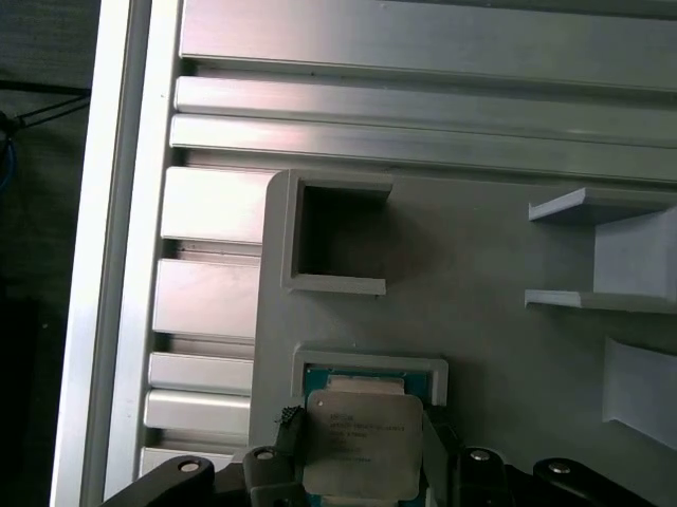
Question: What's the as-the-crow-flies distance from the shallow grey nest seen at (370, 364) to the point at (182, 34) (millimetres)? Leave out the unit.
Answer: 162

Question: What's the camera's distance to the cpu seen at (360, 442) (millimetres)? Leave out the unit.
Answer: 150

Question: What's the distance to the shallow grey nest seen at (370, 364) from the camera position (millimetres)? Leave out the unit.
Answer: 157

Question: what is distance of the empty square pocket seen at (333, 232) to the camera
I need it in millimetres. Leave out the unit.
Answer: 171

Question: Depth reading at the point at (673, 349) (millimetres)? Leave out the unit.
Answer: 167

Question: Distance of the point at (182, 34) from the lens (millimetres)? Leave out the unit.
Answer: 182

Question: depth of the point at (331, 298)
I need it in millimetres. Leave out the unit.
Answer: 169

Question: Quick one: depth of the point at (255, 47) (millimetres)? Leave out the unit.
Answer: 181

